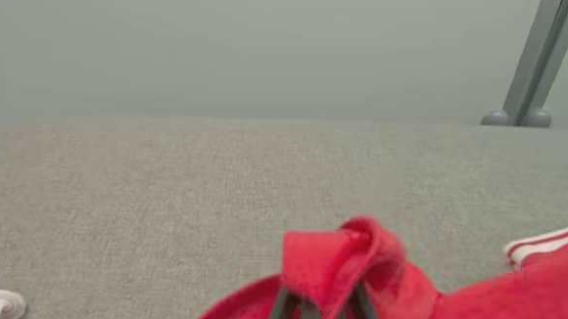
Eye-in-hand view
A string stretched from the spot at pixel (371,128) to the spot at pixel (259,93) would measure 30.9 cm.
The spot at pixel (270,13) is at a depth of 62.4 cm.
The straight-line distance between the spot at pixel (270,13) and the spot at pixel (237,200) is 37.9 cm.
The z-distance from the camera to the spot at pixel (237,200) is 30.2 cm.
The real-world distance between the spot at pixel (182,259) and the spot at pixel (419,16) is approximately 48.7 cm.
Measured from the camera, the farther of the spot at pixel (371,128) and the spot at pixel (259,93) is the spot at pixel (259,93).
Of the spot at pixel (182,259) and the spot at pixel (175,78), the lower depth value goes to the spot at pixel (182,259).
The z-distance from the camera to the spot at pixel (419,16) is 62.1 cm.
